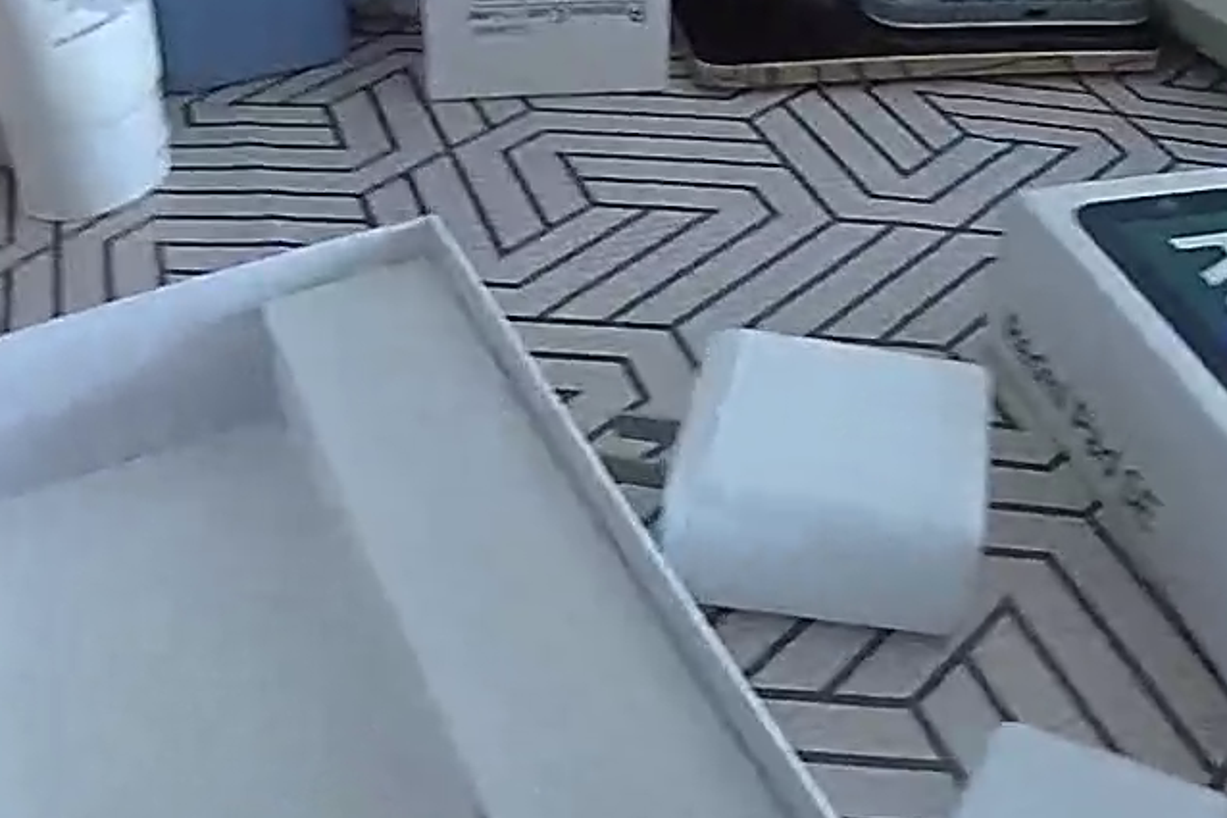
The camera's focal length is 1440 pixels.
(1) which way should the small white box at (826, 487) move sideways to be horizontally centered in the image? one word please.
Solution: left
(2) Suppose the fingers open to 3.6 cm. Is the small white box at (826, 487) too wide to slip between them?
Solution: yes
